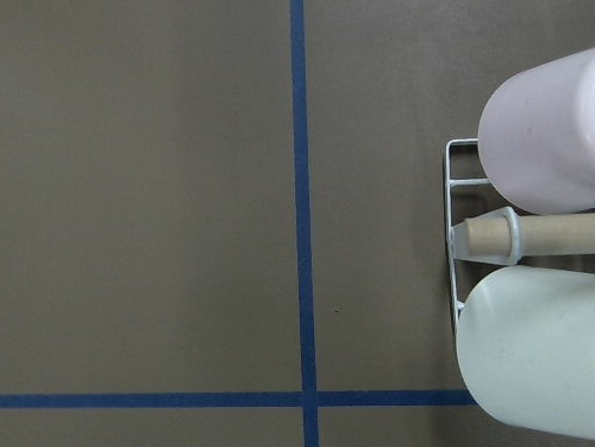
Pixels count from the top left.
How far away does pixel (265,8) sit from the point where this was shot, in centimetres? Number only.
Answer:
38.3
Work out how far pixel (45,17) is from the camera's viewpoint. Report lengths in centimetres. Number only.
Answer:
41.3
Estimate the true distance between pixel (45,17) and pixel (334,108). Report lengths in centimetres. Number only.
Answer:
23.3
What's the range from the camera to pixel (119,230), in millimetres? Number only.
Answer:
396
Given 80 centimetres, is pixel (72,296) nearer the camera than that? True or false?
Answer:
true
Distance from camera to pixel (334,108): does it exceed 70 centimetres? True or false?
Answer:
false
